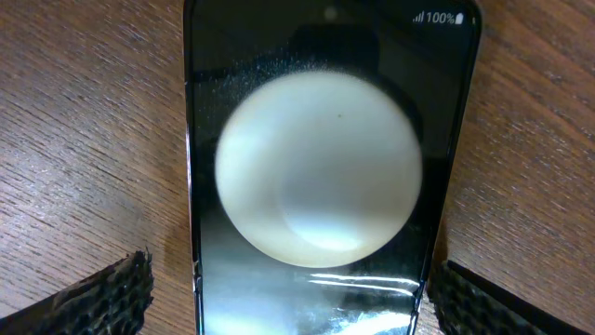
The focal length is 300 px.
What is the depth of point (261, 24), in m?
0.080
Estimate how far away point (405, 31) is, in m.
0.079
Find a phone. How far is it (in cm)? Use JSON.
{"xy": [402, 43], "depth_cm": 8.0}
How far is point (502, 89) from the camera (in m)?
0.085
